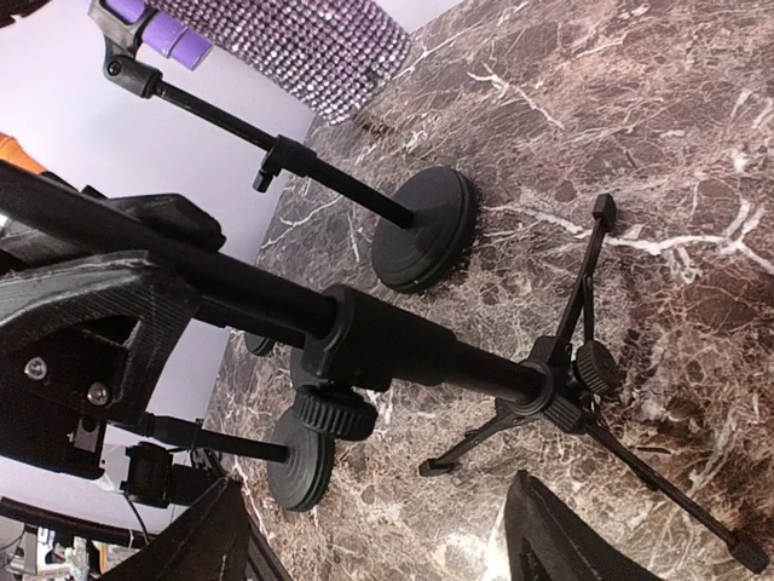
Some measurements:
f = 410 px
to point at the round black knob at <331, 410> how must the gripper move in left right and up down
Answer: 11 millimetres to the left, 19 millimetres up.
How far must the end effector move forward until its tips are level with the round black knob at <331, 410>?
Answer: ~13 millimetres.
